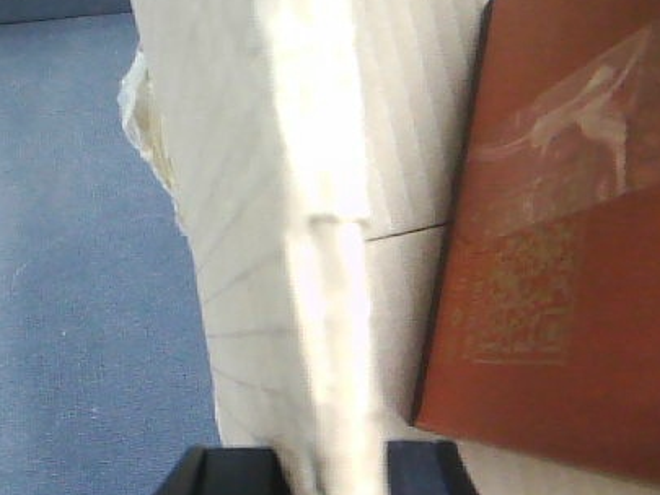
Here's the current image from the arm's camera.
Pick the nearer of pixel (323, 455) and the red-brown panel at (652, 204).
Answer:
Pixel (323, 455).
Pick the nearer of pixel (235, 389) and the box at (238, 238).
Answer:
The box at (238, 238).
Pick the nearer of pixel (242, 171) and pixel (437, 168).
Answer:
Pixel (242, 171).
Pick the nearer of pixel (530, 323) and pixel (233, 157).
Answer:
Pixel (233, 157).
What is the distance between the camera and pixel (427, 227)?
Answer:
26.3 cm.
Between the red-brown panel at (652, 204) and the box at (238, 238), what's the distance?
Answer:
9.4 cm.
